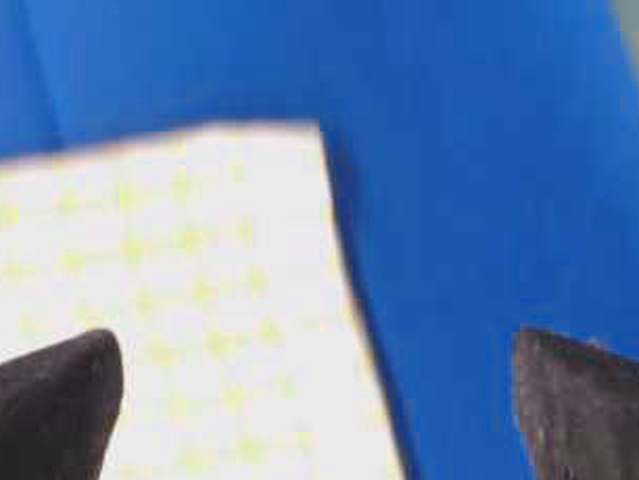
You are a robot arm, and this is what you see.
Question: distance camera the spot at pixel x=479, y=120
Roughly is fine.
Answer: about 37 cm

Question: How far is the spot at pixel x=243, y=111 from where the picture was taken? Roughly is fine.
Answer: about 36 cm

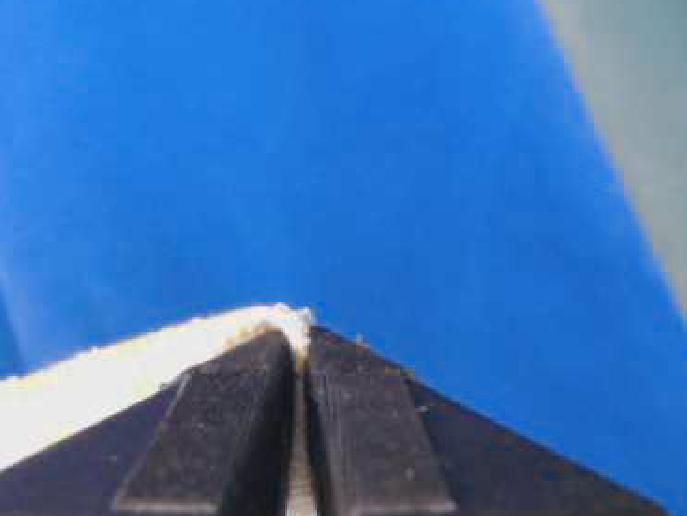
Question: distance camera the spot at pixel x=416, y=189
Roughly is fine.
Answer: about 31 cm

Question: How far is the spot at pixel x=274, y=125 from where the picture was taken? Roughly is fine.
Answer: about 31 cm

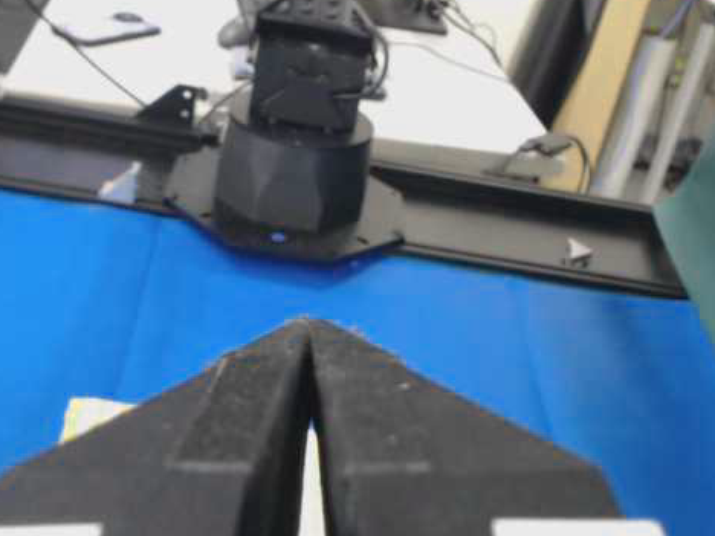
Question: distance camera the spot at pixel x=136, y=348
Roughly is fine.
Answer: about 61 cm

Question: How far is the spot at pixel x=431, y=151 from where the picture was taken? Roughly is fine.
Answer: about 108 cm

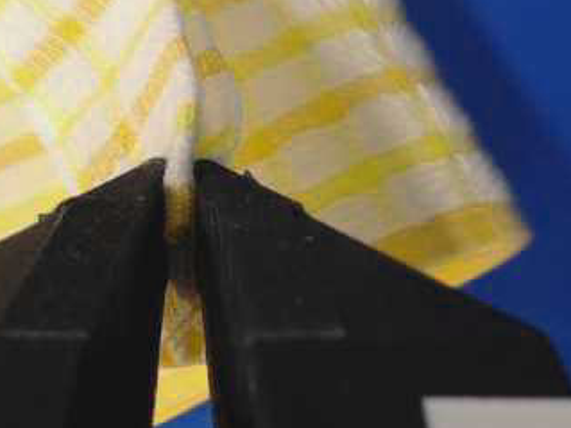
Question: distance camera the spot at pixel x=319, y=34
Roughly is fine.
Answer: about 22 cm

Question: How far is the spot at pixel x=337, y=149 from where the picture was taken? Roughly is fine.
Answer: about 21 cm

